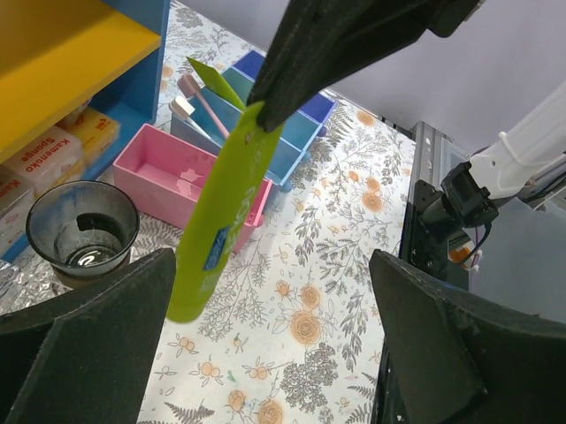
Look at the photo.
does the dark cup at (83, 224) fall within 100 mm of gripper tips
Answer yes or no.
No
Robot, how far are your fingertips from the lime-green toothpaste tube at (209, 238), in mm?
30 mm from the fingertips.
